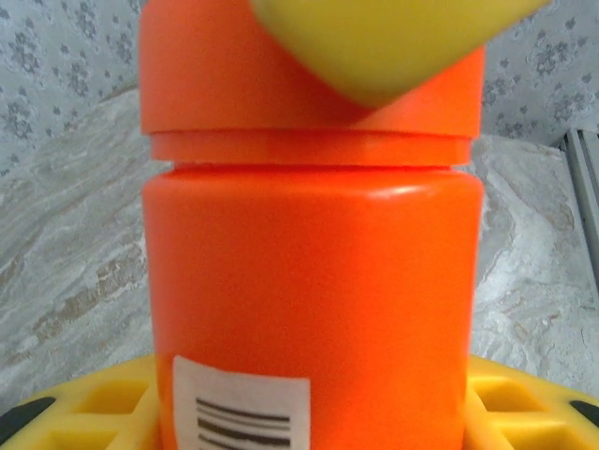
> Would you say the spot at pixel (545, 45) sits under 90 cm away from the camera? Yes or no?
Yes.
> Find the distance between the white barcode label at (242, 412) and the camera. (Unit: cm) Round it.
About 5 cm.
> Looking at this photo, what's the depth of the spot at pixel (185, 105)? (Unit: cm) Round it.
About 5 cm.
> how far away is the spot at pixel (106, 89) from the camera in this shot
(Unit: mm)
About 607 mm.
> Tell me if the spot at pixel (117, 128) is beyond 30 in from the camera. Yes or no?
No.
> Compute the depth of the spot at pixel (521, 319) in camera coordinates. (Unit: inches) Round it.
About 14 in.
